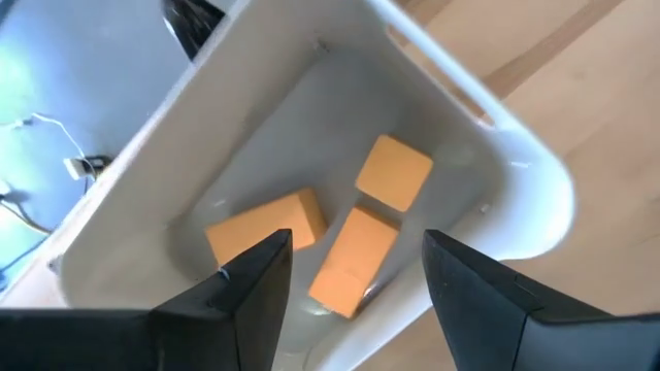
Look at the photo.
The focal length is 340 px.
Measured sideways from the fingers, the position of the smooth white plastic bin at pixel <301, 83> is three centimetres left.
Compared with the jaws, the plain light-wood block at pixel <292, 212> is off to the left.
Along where the gripper points, the separation between its tips and the plain light-wood block at pixel <292, 212> is seven centimetres.
Counting only the direction the gripper points, the smooth white plastic bin at pixel <301, 83> is ahead of the jaw tips by eleven centimetres.
In the end effector's frame, the smooth white plastic bin at pixel <301, 83>'s up/down displacement from the approach line is five centimetres up.
